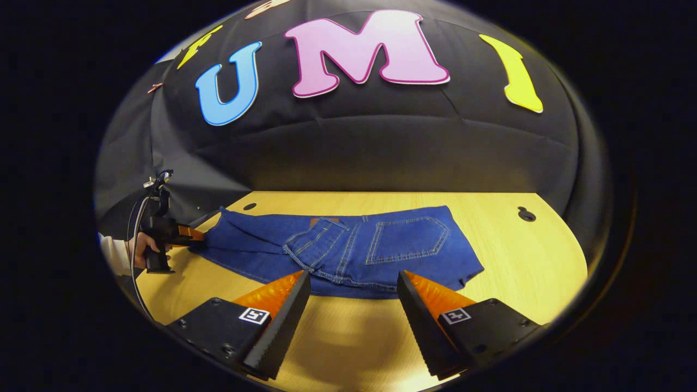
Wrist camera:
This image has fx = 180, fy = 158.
[INFO] estimated depth of the surface at (415,222): 0.299 m
[INFO] depth at the jeans at (348,251): 0.264 m
[INFO] shallower of the surface at (304,260) and the surface at (473,267): the surface at (473,267)
[INFO] depth difference (the surface at (227,105) farther than the surface at (331,310)): 0.180 m
[INFO] sensor-to-surface at (362,181) distance: 0.474 m
[INFO] distance the surface at (304,260) to the jeans at (348,251): 0.071 m
